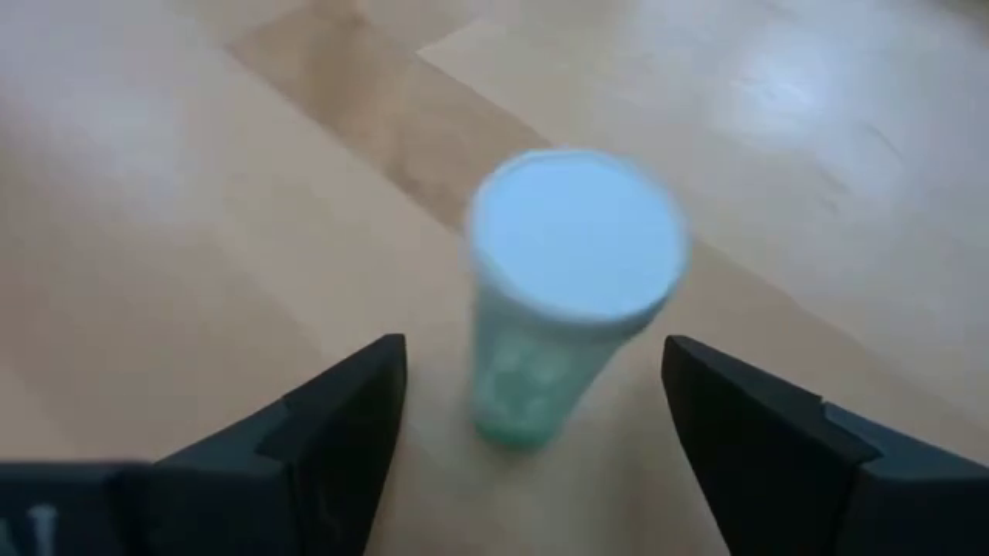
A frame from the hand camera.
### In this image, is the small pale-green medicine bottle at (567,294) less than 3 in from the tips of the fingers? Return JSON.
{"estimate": true}

